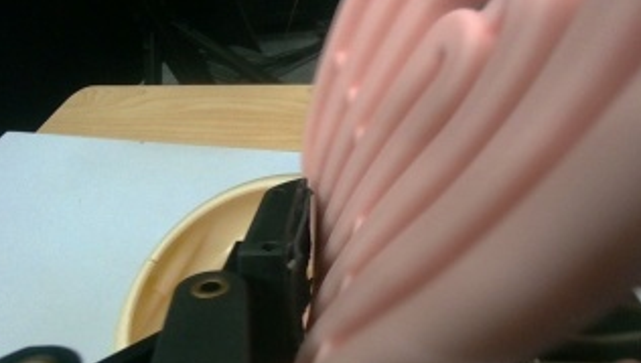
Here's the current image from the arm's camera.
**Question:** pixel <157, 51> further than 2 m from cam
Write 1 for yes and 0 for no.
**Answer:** 0

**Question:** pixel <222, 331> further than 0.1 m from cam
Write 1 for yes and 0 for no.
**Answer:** 0

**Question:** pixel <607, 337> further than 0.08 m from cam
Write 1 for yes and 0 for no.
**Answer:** 0

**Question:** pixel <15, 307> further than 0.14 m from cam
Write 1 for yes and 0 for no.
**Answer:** 1

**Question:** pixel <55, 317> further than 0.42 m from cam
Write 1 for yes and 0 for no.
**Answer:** 0

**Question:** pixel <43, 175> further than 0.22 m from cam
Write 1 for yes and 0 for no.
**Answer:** 1

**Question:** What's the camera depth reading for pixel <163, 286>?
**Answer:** I'd estimate 0.142 m.

